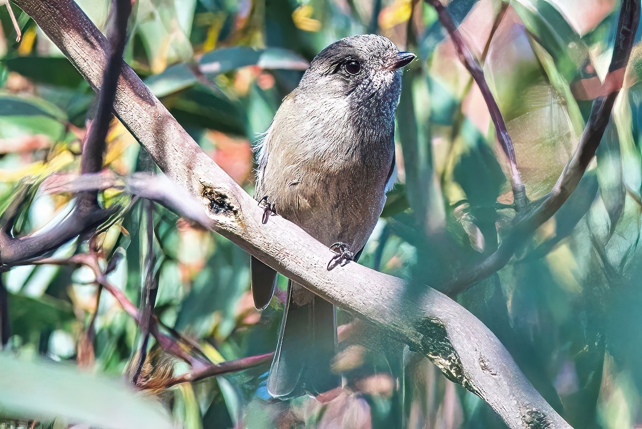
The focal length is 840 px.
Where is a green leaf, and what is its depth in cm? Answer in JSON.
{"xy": [222, 65], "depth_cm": 38.4}
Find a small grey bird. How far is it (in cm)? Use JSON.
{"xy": [327, 189], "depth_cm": 39.0}
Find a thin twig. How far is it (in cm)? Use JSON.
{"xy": [125, 305], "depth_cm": 38.2}
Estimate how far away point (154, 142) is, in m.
0.371
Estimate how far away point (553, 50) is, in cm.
36.8
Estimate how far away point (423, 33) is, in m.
0.378
